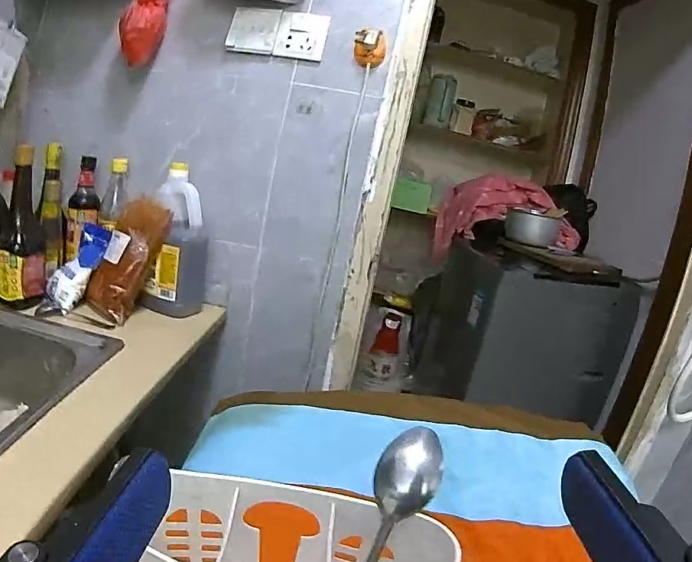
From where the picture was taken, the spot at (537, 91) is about 198.1 cm away.
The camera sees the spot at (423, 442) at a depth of 25.8 cm.
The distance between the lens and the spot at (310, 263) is 83.6 cm.
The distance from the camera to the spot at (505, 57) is 185.8 cm.
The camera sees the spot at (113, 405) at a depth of 48.3 cm.
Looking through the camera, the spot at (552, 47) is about 188.4 cm away.
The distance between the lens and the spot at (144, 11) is 66.4 cm.
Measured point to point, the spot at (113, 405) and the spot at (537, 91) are 216.9 cm apart.
